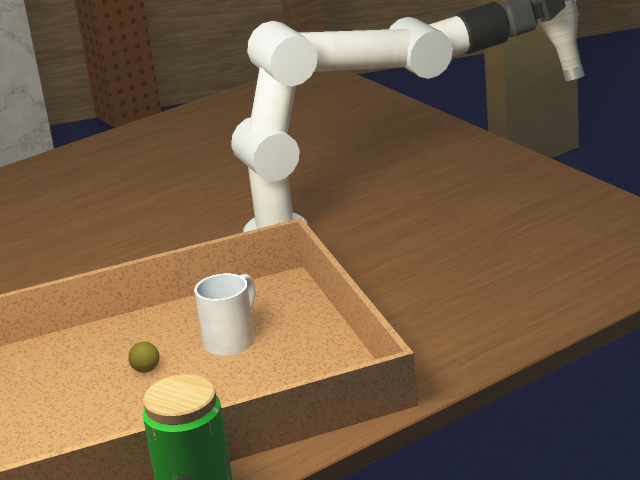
Which one is closer up, the jar at (186, 430) or the mug at (226, 313)?
Answer:
The jar.
How far does the camera sit from the bottle at (565, 39)?
Answer:
2.19 m.
If I'm looking through this camera, how far away is the ball at (143, 357)?
Answer:
1.85 m.
Identify whichever of the surface at (111, 68) and the surface at (115, 458) lies farther from the camera.
Answer:
The surface at (111, 68).
